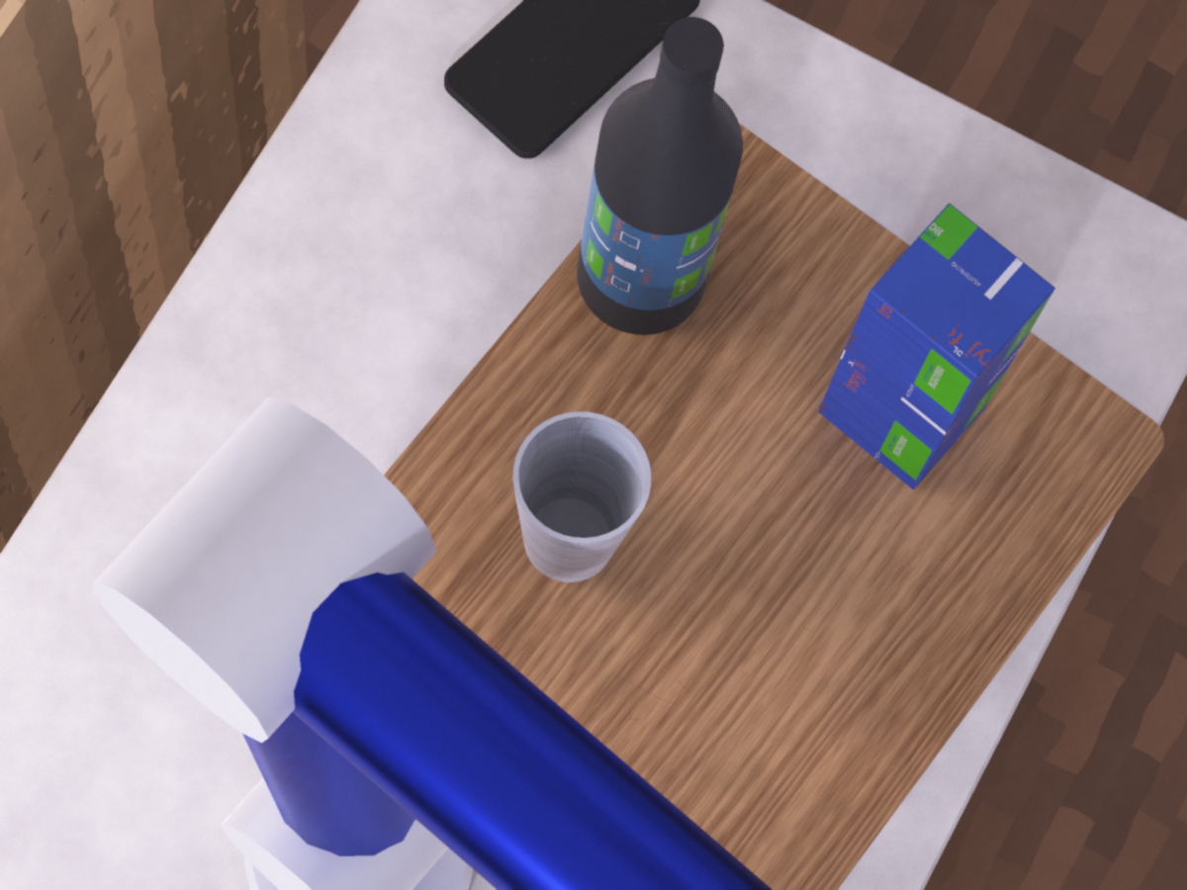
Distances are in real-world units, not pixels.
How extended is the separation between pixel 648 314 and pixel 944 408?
19.8cm

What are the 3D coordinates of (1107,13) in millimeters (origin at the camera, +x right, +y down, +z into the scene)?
(442, -371, 2545)

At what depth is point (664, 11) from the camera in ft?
5.839

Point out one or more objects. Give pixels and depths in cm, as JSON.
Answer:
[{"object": "box", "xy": [933, 345], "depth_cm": 152.9}]

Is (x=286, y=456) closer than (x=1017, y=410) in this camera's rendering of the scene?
Yes

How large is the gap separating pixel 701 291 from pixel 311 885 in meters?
0.457

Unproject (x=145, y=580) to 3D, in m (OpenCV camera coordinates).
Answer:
(-0.172, 0.052, 1.137)

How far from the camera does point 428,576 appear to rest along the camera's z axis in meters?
1.665

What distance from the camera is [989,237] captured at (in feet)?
5.073

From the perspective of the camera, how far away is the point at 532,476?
63.81 inches

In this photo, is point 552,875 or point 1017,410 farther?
point 1017,410

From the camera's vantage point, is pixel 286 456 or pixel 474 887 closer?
pixel 286 456

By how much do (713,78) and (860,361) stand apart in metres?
0.216

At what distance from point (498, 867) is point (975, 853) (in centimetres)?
121.0

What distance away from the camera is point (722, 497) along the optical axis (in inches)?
66.61

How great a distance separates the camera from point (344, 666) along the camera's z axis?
114.5cm

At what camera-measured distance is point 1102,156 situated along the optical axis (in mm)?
2501

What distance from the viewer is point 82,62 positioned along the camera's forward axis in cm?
177.9
